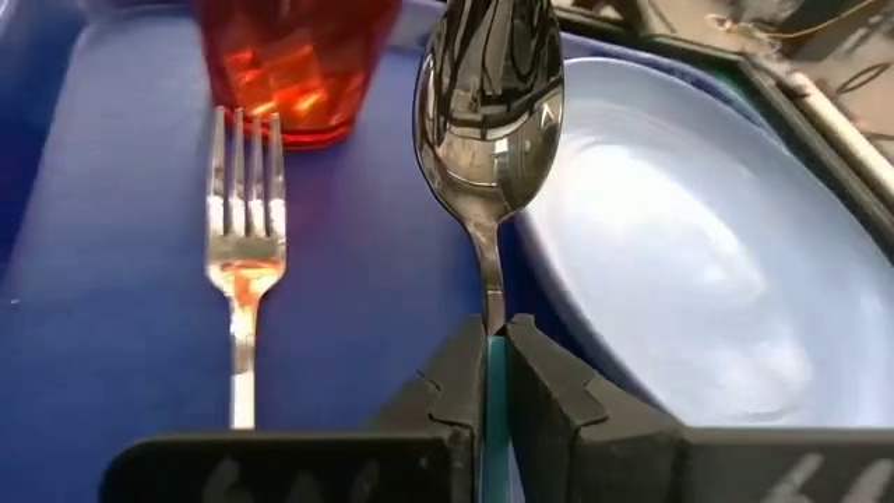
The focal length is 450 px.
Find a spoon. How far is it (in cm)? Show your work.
Location: (491, 97)
Edges: (421, 167), (551, 167)
Apparent span = 551 - 421 = 130 px
Actual span ≈ 3.2 cm
Depth = focal length · actual span / apparent span = 450 · 3.2 / 130 = 11.1 cm
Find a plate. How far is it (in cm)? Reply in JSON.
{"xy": [671, 252], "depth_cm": 23.0}
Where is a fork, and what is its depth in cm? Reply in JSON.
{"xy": [243, 266], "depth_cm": 14.8}
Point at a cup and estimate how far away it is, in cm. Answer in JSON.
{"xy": [295, 63], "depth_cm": 16.8}
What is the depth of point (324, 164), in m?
0.184
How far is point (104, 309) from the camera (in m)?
0.128
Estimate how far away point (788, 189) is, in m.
0.271
